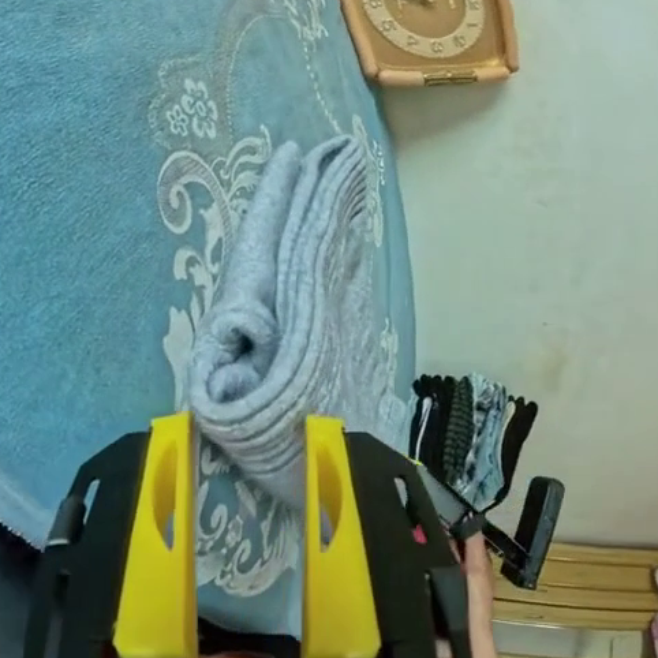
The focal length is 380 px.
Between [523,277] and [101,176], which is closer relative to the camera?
[101,176]

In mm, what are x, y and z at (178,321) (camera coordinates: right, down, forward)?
(-90, -7, 221)

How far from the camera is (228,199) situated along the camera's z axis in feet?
0.94

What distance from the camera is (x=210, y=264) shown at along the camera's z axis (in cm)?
25.9

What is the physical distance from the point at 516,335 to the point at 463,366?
10.11 inches

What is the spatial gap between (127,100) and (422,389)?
1.45m

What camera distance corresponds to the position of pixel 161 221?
0.694 feet

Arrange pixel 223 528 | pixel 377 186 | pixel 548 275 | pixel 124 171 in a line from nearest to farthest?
1. pixel 124 171
2. pixel 223 528
3. pixel 377 186
4. pixel 548 275

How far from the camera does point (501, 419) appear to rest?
1302 millimetres

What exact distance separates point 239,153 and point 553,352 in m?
1.45

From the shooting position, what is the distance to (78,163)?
15.1 cm

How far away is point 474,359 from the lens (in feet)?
4.95

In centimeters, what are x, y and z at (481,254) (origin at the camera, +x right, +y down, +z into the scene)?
(50.9, -26.3, 126.5)

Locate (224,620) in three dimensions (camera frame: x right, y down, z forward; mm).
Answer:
(-91, 275, 281)

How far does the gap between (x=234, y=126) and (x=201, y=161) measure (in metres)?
0.07

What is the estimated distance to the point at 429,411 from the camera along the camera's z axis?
139.8cm

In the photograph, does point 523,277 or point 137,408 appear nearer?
point 137,408

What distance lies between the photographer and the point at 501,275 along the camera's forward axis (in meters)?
1.28

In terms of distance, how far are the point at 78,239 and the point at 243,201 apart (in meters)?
0.18

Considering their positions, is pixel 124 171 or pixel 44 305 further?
pixel 124 171

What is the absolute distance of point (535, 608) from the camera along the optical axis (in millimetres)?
1707

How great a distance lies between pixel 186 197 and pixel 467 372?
1.49 metres

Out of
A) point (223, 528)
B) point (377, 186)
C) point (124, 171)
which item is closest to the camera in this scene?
point (124, 171)
